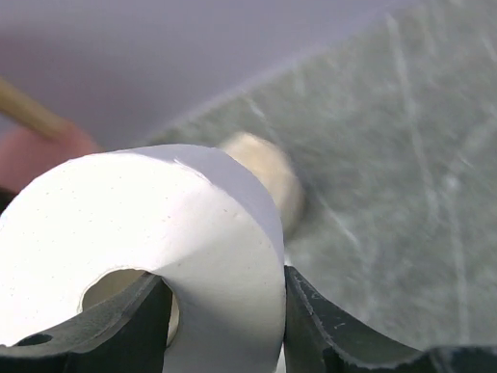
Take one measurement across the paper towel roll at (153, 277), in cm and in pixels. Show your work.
Physical size ~ 10.0 cm
Endpoints: (21, 192), (279, 357)
Apparent size = sqrt((279 - 21)**2 + (357 - 192)**2) = 306 px
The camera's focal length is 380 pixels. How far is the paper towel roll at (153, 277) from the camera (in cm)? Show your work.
Distance from the camera = focal length * physical size / apparent size = 380 * 10.0 / 306 = 12.4 cm
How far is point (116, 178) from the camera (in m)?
0.112
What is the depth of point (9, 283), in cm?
12.3
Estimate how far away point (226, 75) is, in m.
0.583
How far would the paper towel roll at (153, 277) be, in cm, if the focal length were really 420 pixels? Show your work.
Distance from the camera = focal length * physical size / apparent size = 420 * 10.0 / 306 = 13.7 cm
